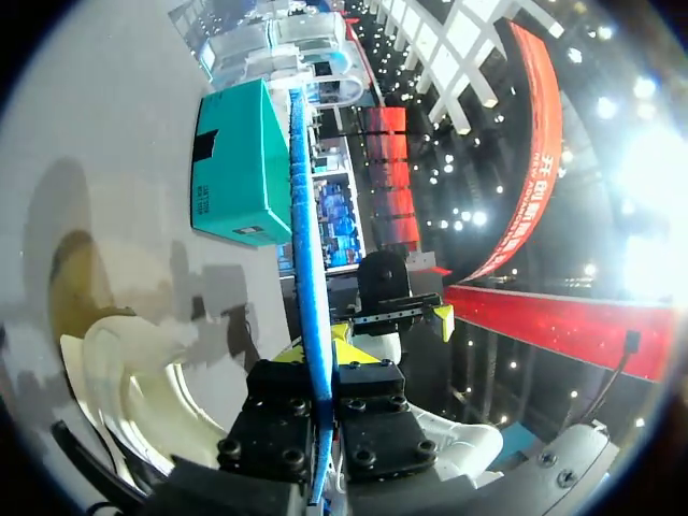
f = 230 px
Between the point at (518, 350) and the point at (432, 104), the one more in the foreground is the point at (518, 350).
The point at (420, 235) is at a depth of 19.8 feet.
Taking the point at (505, 304) as the reference, the point at (464, 184) is farther away by 4.4 feet.
The point at (233, 353) lies at roughly 1.3 feet from the camera.
